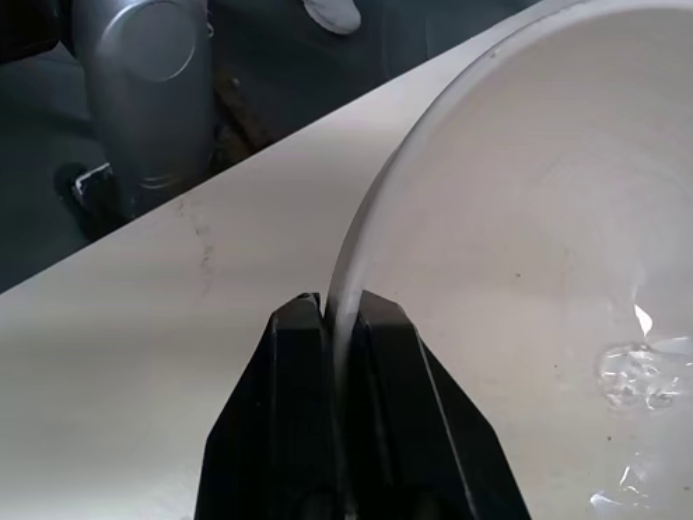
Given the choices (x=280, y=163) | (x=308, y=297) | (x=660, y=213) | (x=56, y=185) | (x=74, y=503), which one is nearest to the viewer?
(x=308, y=297)

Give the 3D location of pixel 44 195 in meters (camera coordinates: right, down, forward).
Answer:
(-0.466, -0.100, 0.815)

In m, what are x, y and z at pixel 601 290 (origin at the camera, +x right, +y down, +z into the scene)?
(0.063, 0.008, 0.142)

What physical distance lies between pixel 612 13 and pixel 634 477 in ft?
0.360

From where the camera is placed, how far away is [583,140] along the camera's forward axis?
0.125 metres

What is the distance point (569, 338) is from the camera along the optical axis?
0.141 meters

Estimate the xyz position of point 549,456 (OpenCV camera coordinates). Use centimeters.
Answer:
(4.9, 4.8, 13.7)

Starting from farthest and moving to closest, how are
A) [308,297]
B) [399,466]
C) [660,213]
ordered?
1. [660,213]
2. [308,297]
3. [399,466]

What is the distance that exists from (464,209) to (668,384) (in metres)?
0.076

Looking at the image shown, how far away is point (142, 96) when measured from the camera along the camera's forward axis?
1.199 ft

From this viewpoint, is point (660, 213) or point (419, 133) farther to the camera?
point (660, 213)

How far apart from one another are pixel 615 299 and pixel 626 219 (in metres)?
0.020

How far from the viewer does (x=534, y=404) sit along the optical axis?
0.138 metres

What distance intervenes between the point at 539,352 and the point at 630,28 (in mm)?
75

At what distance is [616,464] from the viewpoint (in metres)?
0.140

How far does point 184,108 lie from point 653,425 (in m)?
0.352

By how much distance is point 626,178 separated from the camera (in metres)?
0.133

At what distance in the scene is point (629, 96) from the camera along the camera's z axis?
0.383 ft

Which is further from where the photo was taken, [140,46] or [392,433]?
[140,46]

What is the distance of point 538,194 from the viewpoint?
12.8 cm

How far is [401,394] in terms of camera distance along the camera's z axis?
68mm

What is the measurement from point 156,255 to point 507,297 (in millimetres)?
179

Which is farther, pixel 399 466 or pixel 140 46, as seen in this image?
pixel 140 46
